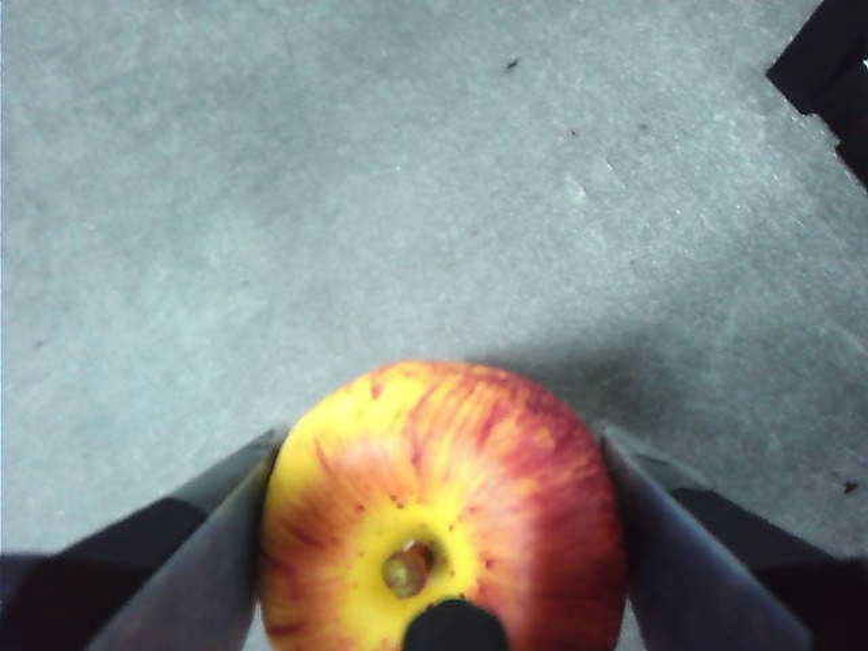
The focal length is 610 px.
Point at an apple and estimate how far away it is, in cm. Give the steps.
Pixel: (436, 482)
Edge pixels: (265, 505), (616, 505)
Apparent span = 616 - 265 = 351 px
Actual span ~ 5.7 cm
Depth = focal length * actual span / apparent span = 610 * 5.7 / 351 = 9.9 cm
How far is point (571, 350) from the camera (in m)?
0.16
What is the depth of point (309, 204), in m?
0.17
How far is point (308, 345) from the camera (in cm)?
16.7
